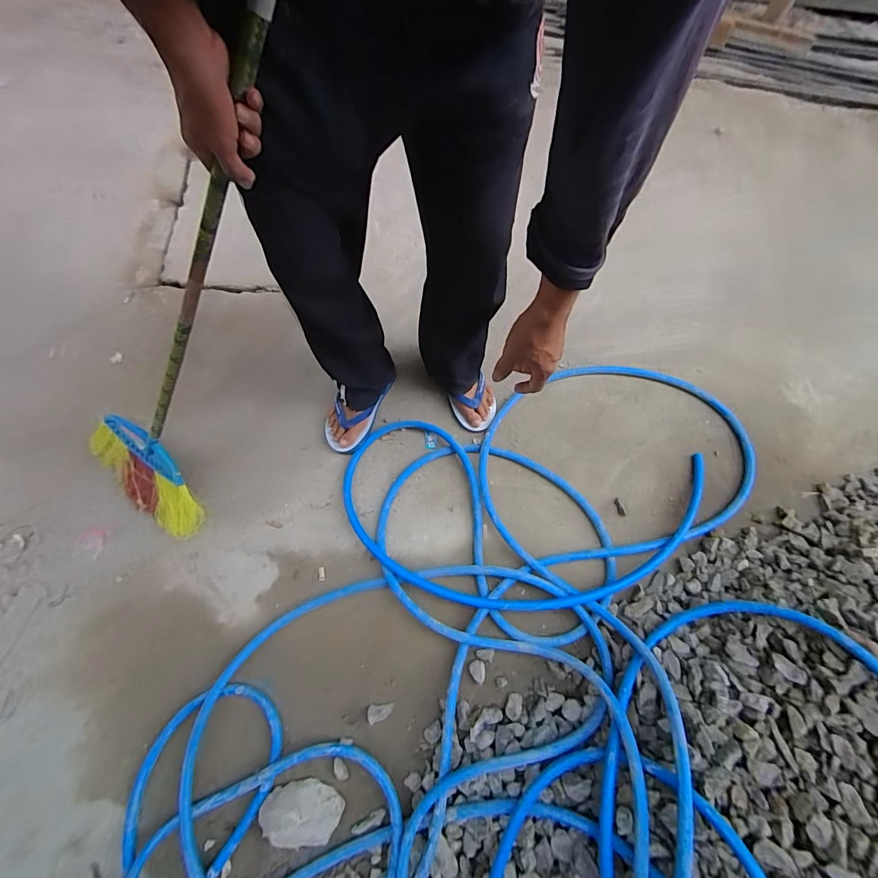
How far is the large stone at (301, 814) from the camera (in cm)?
71.5
